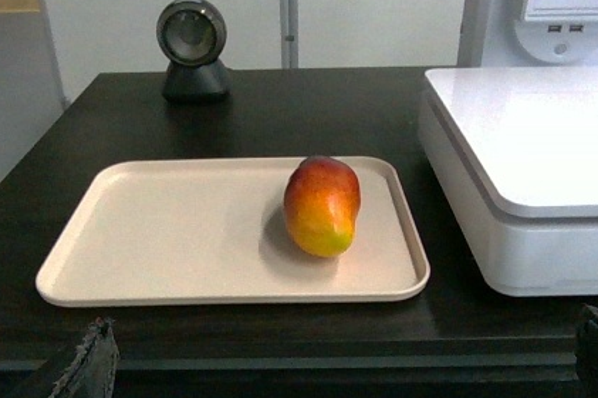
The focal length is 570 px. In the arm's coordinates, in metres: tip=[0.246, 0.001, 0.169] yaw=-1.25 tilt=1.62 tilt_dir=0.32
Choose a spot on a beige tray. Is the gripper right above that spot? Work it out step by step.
Beige tray: pixel (178, 249)
Where the gripper would land: below the picture
Gap right in the picture ~ -0.102 m
Gap up in the picture ~ 0.328 m
Picture right, in the arm's axes = (cos(yaw), sin(yaw)) = (cos(-1.25), sin(-1.25)) = (0.315, -0.949)
Picture up, in the arm's axes = (-sin(yaw), cos(yaw)) = (0.949, 0.315)
Move = gap right * picture right + gap up * picture up = -0.102 * (0.315, -0.949) + 0.328 * (0.949, 0.315) = (0.279, 0.200) m
New position = tip + move = (0.246, 0.001) + (0.279, 0.200) = (0.525, 0.201) m
Length of the move = sqrt(0.279**2 + 0.200**2) = 0.343 m
Lined up (within 0.02 m)? 0.343 >= 0.02, so no
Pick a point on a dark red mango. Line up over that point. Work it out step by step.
Dark red mango: pixel (321, 206)
Where the gripper would land: below the picture
Gap right in the picture ~ 0.017 m
Gap up in the picture ~ 0.308 m
Picture right, in the arm's axes = (cos(yaw), sin(yaw)) = (cos(-1.25), sin(-1.25)) = (0.315, -0.949)
Picture up, in the arm's axes = (-sin(yaw), cos(yaw)) = (0.949, 0.315)
Move = gap right * picture right + gap up * picture up = 0.017 * (0.315, -0.949) + 0.308 * (0.949, 0.315) = (0.298, 0.081) m
New position = tip + move = (0.246, 0.001) + (0.298, 0.081) = (0.544, 0.082) m
Length of the move = sqrt(0.298**2 + 0.081**2) = 0.309 m
Lined up to begin with (within 0.02 m)? 0.309 >= 0.02, so no
